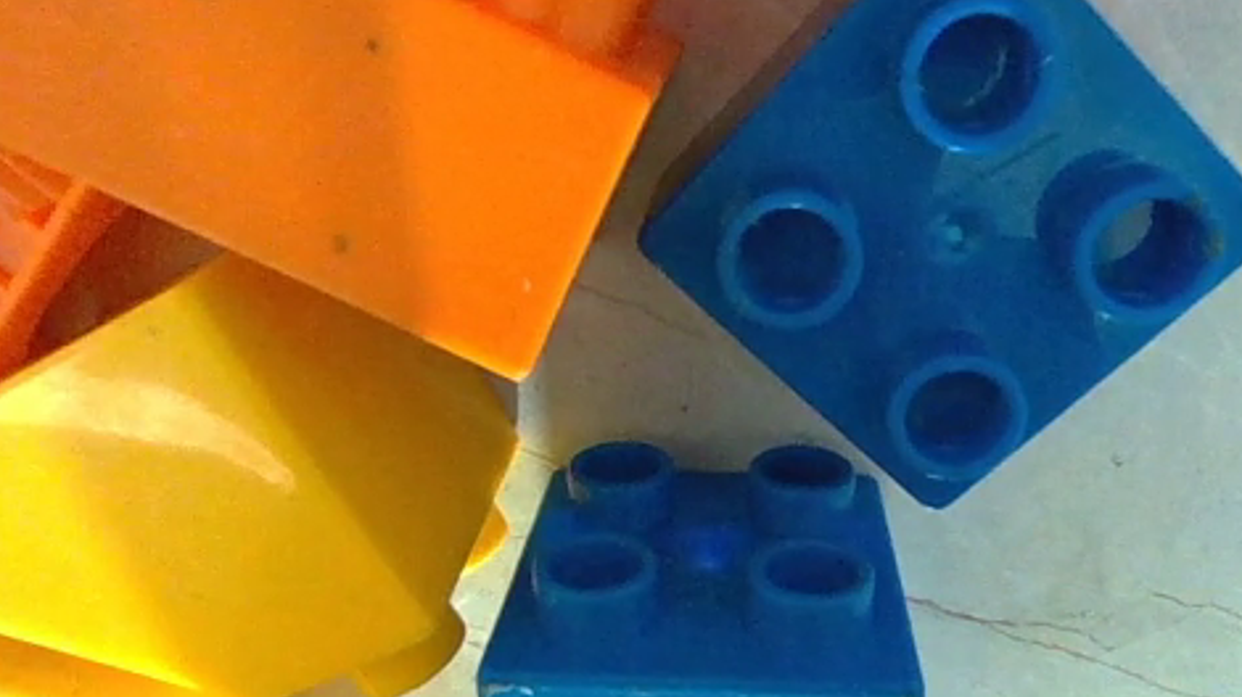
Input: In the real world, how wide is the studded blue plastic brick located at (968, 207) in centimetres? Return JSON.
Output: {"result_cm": 3.0}
